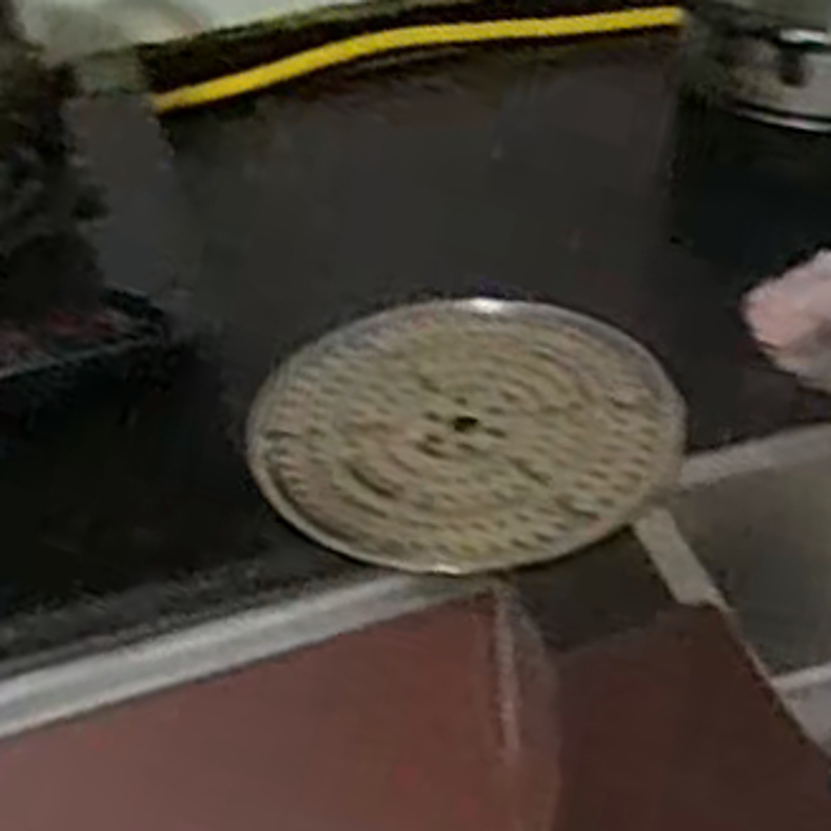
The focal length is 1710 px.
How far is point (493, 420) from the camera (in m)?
1.091
